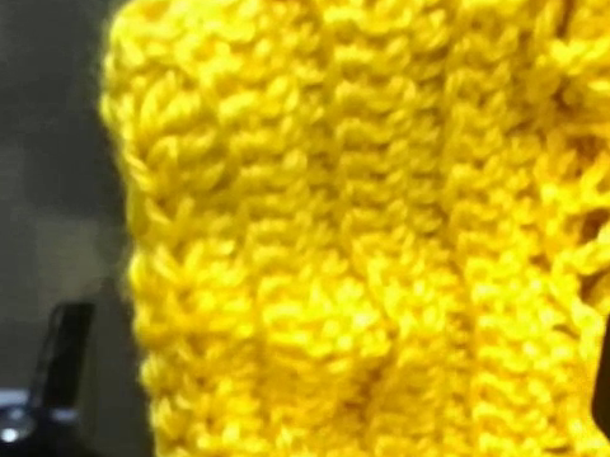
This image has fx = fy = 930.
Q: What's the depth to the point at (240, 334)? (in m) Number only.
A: 0.168
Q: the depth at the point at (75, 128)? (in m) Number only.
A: 0.166
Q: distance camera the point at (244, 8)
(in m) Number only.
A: 0.155
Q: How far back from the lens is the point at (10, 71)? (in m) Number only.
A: 0.158
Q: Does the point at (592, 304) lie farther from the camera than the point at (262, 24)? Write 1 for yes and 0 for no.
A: 1
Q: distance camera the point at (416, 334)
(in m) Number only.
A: 0.186
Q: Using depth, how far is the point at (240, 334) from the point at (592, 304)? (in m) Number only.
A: 0.085
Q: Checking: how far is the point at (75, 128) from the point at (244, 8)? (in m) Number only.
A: 0.038
